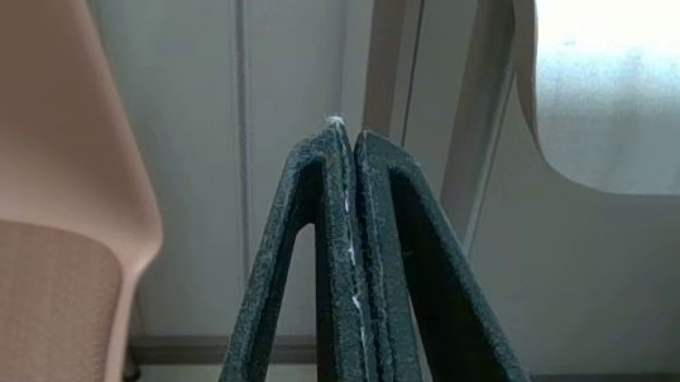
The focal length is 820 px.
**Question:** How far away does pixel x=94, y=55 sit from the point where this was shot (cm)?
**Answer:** 52.7 centimetres

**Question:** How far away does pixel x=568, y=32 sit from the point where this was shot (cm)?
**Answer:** 23.2 centimetres

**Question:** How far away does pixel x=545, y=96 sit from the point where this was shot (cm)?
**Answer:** 23.9 centimetres

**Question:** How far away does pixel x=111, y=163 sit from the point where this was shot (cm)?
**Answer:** 58.0 centimetres

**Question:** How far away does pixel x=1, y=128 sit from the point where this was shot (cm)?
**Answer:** 57.8 centimetres

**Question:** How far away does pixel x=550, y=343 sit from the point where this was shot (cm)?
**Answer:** 99.7 centimetres

